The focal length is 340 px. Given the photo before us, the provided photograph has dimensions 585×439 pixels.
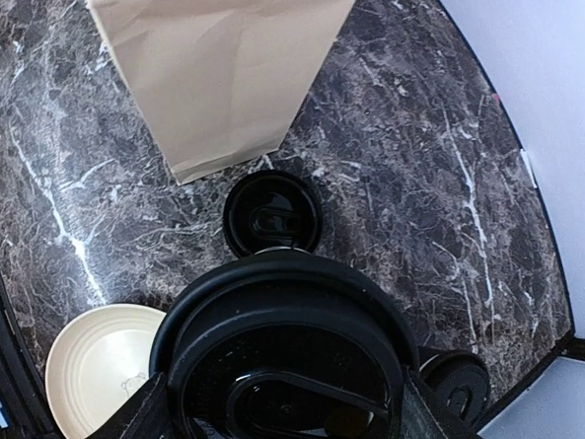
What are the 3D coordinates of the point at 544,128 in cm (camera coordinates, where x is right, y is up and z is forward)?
(37.9, 13.6, 40.0)

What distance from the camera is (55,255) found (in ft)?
0.966

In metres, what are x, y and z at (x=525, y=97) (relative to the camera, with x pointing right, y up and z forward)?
(0.355, 0.185, 0.408)

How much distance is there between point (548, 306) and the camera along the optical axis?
411 mm

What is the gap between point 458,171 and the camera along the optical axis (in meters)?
0.398

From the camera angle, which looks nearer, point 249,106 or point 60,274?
point 249,106

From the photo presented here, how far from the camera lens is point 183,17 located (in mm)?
100

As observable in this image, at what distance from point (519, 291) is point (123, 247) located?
19.92 inches

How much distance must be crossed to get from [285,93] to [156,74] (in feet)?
0.336

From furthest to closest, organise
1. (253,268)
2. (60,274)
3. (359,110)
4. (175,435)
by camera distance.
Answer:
(359,110) → (60,274) → (253,268) → (175,435)

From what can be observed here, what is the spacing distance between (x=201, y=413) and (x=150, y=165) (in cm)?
29.5

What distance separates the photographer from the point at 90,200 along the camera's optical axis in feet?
1.016

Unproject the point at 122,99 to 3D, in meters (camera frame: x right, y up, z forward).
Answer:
(-0.189, 0.135, 0.329)

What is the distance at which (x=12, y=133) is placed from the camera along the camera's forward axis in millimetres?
296

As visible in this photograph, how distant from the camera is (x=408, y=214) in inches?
14.80

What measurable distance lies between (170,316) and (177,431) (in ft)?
0.111

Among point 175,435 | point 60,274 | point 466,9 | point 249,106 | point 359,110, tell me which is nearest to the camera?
point 175,435

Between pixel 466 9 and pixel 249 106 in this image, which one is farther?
pixel 466 9

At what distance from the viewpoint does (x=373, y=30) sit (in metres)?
0.403

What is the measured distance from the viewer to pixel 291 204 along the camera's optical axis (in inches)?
12.41

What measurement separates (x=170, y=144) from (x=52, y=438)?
1.183 ft

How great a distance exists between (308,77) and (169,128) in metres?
0.092

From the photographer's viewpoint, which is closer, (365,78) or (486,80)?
(365,78)
